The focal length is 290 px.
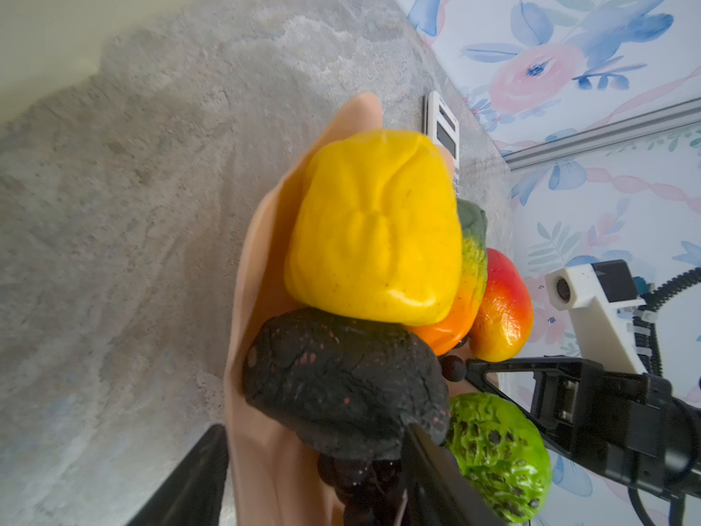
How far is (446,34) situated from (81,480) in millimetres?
528

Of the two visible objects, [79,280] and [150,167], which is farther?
[150,167]

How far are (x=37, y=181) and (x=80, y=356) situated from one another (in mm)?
62

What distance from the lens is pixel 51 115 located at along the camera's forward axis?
9.9 centimetres

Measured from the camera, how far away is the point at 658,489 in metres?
0.192

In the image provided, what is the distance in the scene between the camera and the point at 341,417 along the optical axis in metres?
0.098

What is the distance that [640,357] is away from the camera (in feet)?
0.831

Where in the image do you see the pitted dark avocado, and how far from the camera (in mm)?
(342,387), 98 mm

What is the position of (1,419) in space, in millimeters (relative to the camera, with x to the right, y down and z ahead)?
(-115, 48, 83)

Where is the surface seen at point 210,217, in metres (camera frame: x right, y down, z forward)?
(-0.073, -0.022, 0.145)

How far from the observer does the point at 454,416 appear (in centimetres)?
20.5

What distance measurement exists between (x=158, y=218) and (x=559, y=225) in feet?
2.542

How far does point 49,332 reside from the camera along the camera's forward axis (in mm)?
94

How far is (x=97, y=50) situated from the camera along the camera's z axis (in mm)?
112

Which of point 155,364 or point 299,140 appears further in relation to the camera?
point 299,140

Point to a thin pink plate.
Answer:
(256,459)

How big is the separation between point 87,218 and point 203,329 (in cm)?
6.5

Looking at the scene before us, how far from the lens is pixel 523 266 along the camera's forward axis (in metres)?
0.716

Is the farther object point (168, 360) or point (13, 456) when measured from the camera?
point (168, 360)
